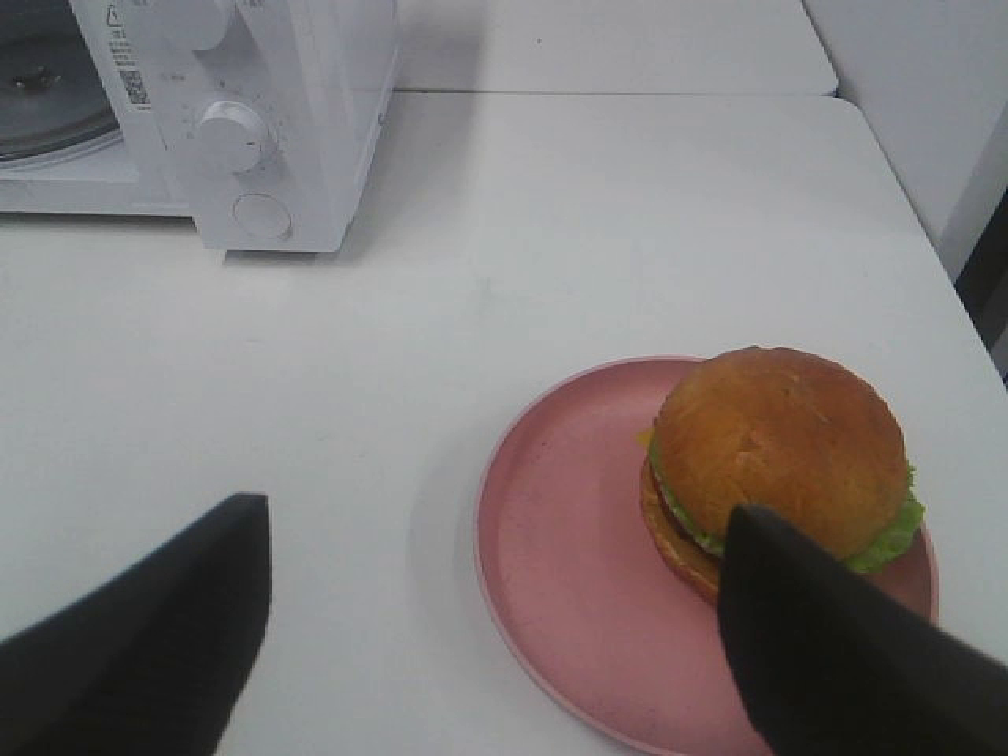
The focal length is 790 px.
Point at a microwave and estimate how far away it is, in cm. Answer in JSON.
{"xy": [229, 114], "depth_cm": 44.5}
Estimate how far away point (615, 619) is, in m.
0.357
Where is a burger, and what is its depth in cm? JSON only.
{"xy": [778, 429], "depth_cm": 30.6}
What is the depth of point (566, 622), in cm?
35.6
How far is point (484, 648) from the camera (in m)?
0.354
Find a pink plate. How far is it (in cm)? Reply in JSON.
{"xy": [615, 637], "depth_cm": 35.1}
